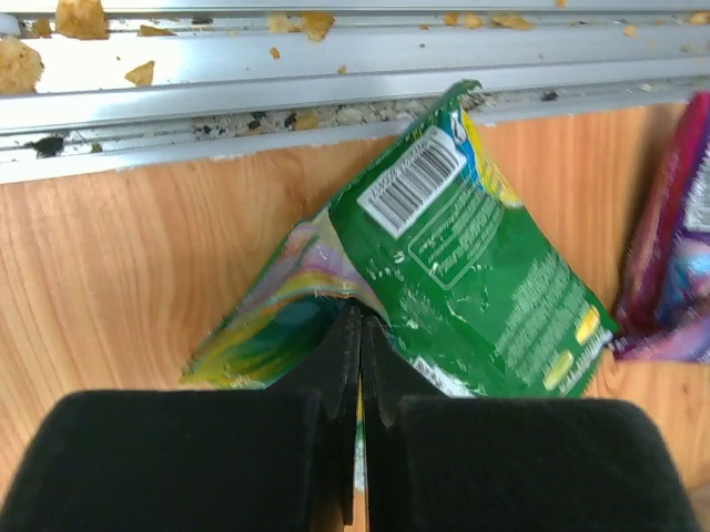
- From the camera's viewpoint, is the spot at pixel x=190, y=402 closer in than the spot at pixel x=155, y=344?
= yep
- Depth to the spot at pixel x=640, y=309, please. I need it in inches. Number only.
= 8.0
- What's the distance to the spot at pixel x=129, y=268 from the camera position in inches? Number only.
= 5.2
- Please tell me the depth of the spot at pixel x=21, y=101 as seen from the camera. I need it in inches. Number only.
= 5.1
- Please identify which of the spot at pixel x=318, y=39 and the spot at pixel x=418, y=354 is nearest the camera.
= spot at pixel x=418, y=354
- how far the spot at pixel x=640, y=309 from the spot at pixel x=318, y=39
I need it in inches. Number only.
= 7.5
